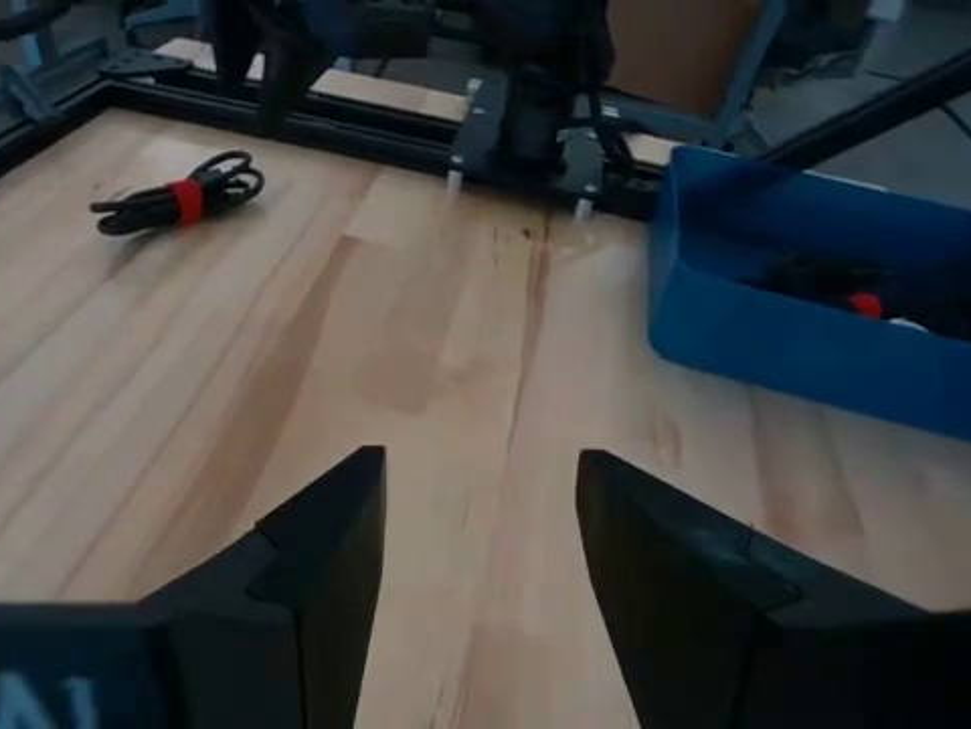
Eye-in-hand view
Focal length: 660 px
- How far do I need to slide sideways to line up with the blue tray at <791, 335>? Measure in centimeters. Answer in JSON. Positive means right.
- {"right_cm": 19.4}
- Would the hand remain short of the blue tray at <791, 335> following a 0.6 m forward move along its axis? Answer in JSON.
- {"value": false}
